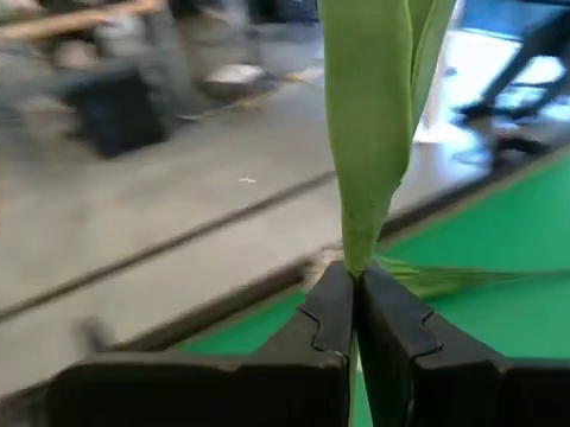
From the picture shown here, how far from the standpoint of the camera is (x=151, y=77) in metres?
3.01

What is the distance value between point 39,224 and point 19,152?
120.7cm

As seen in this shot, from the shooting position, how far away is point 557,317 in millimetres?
372

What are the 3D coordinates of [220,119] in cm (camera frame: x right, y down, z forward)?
(-51.8, -76.2, 315.2)

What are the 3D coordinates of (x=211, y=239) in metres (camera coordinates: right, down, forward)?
(-0.361, 0.128, 1.946)

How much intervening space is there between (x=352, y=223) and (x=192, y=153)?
273.9 cm

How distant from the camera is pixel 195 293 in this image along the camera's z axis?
1.66m

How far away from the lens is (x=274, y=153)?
2.60 m

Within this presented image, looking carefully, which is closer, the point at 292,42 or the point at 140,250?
the point at 140,250

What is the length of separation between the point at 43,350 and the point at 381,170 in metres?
1.80

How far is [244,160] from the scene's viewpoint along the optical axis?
2565 mm

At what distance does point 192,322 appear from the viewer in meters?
0.44

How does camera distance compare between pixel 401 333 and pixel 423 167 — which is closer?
pixel 401 333

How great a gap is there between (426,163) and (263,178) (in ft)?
3.29

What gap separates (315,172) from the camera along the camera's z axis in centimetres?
234.4

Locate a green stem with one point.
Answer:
(371, 141)

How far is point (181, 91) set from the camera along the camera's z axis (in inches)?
129.31

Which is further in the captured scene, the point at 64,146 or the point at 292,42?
the point at 292,42
